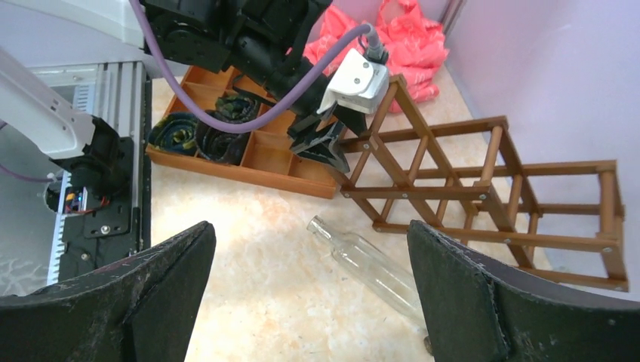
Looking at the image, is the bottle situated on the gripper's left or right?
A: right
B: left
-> A
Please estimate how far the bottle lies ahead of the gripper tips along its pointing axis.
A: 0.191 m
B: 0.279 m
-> A
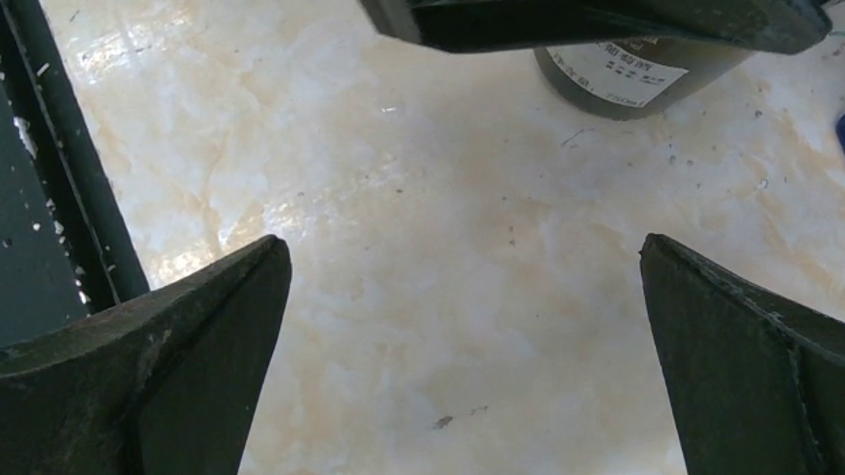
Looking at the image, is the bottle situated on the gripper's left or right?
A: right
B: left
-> A
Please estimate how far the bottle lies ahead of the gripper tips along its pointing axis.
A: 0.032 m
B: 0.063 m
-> B
